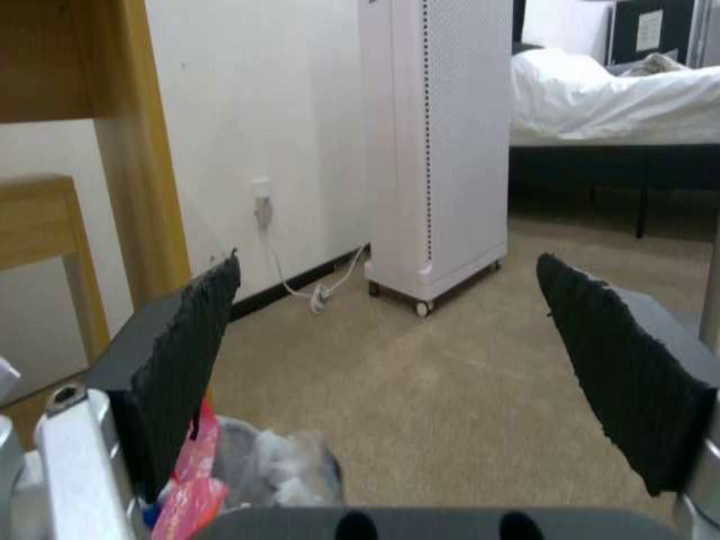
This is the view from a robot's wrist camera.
(1) Looking at this photo, what's the depth of the pink-red scrap at (196, 479), in inches?
Solution: 13.7
(2) Farther one, pixel (366, 118) or pixel (302, 250)?
Solution: pixel (302, 250)
(3) need distance the white air purifier at (442, 142) to pixel (366, 118)
Give it in inches.
Solution: 10.9
(4) The white air purifier at (442, 142) — depth, in inches?
Solution: 45.1
(5) What is the distance between the camera and pixel (485, 209), in inches?
Solution: 54.0
(6) Out of pixel (63, 374) and pixel (472, 451), which one is the farther away?
Solution: pixel (63, 374)
(7) Based on this photo, what's the distance between pixel (63, 374) and the pink-red scrap at (196, 479), in inches?
Solution: 38.6
(8) How far off is pixel (520, 331) from whoever took this picture, in inches?
Solution: 43.9
